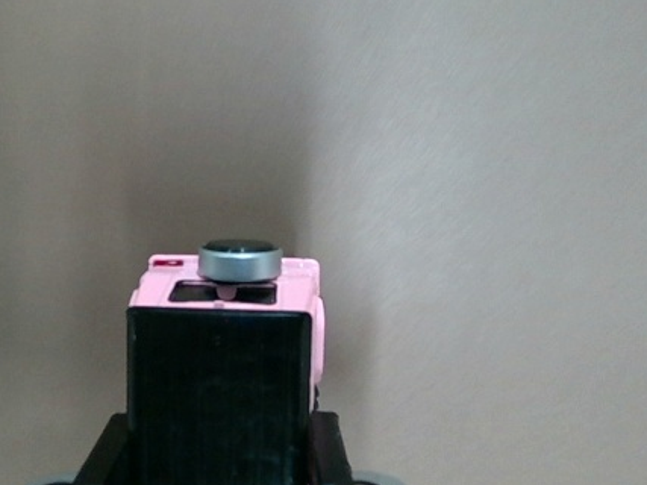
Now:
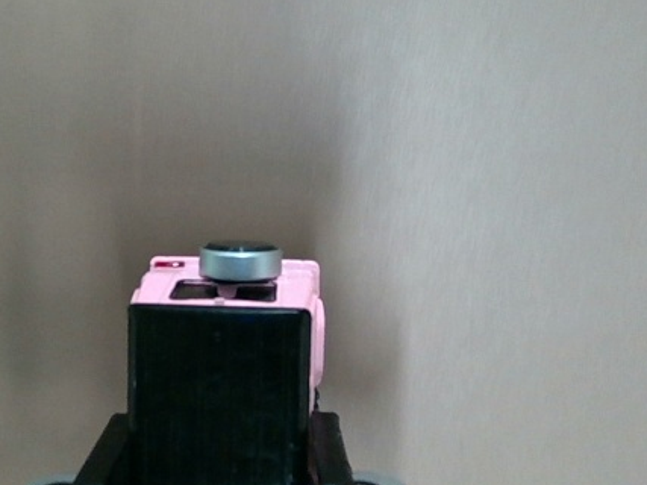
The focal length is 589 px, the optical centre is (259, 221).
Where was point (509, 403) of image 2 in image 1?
[530, 108]
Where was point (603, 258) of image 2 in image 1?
out of view
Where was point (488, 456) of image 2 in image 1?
[507, 160]
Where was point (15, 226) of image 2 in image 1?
out of view
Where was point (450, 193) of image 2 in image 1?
out of view
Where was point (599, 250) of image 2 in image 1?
out of view
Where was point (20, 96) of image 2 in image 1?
out of view
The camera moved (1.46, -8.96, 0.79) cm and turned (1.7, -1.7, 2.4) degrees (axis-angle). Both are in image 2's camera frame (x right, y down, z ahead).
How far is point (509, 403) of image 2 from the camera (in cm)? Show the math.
Match in image 1: (530, 108)
Lens distortion: small
Corrected for the turn = (530, 108) rotated by (-1.7, 1.7, -2.4) degrees = (545, 113)
Parallax in y = 113 - 403 = -290 px
Pixels from centre = 113 - 221 = -108 px
Depth = (focal length * move down - pixels from centre * move ahead) / parallax = (589 * (-8.96) - (-108) * 0.79) / (-290) = (-5277.44 - (-85.32)) / (-290) = -5192.12 / (-290) = 17.9 cm
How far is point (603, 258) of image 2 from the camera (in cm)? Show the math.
Match in image 1: out of view, so can't triangulate
Depth by eye: about 17.2 cm
